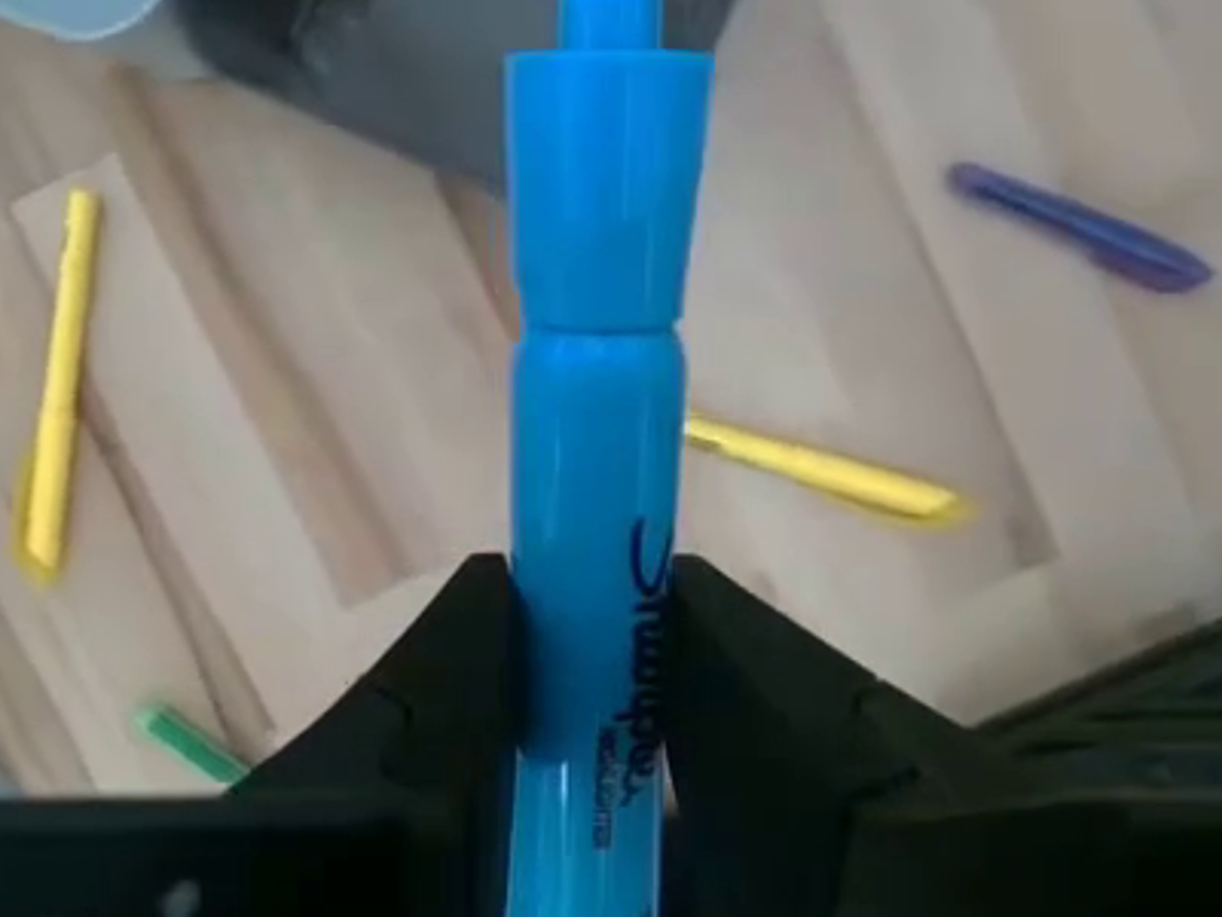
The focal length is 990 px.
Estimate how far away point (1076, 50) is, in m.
0.318
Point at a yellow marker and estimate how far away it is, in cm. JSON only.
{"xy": [50, 463], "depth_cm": 34.2}
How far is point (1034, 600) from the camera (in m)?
0.339
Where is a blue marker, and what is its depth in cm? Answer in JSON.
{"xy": [606, 96], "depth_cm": 8.2}
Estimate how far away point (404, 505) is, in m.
0.344
